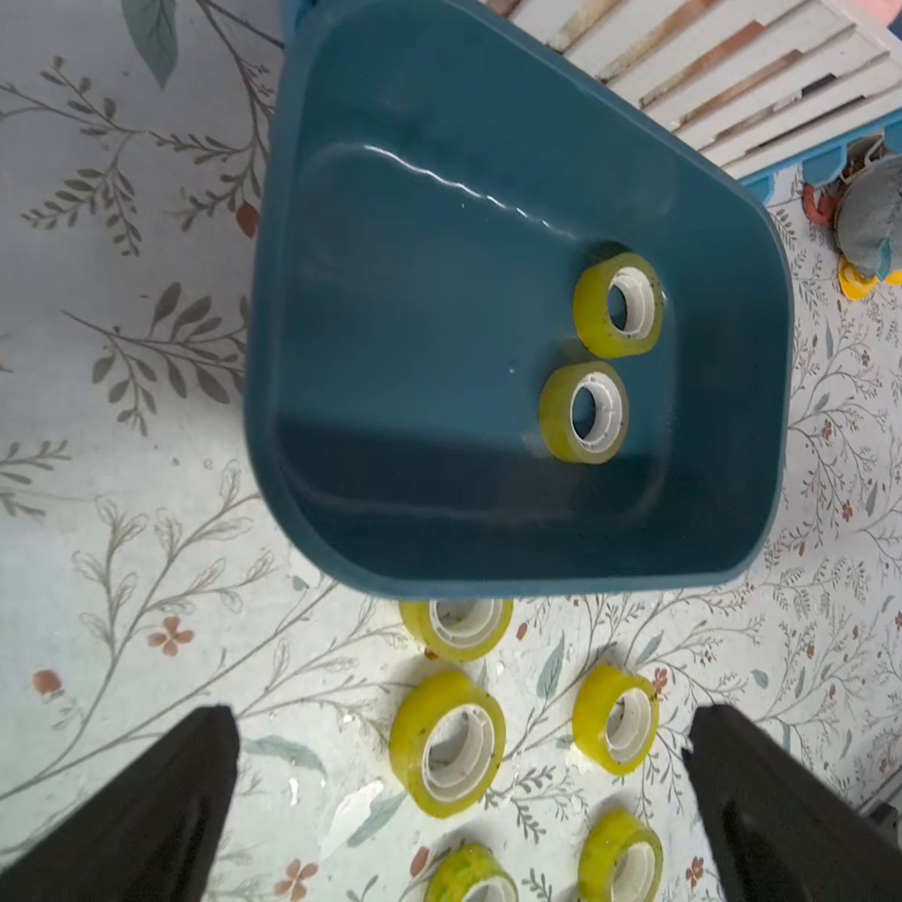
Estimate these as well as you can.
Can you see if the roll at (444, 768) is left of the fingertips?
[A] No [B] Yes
[B]
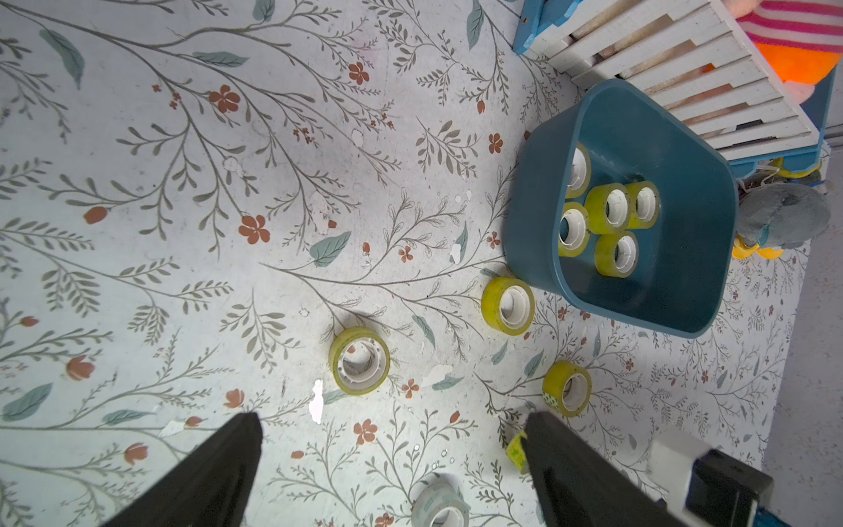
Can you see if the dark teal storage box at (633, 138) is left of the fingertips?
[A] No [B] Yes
[A]
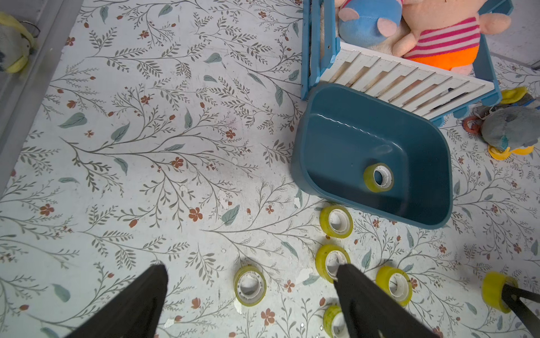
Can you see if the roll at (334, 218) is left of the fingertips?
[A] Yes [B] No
[B]
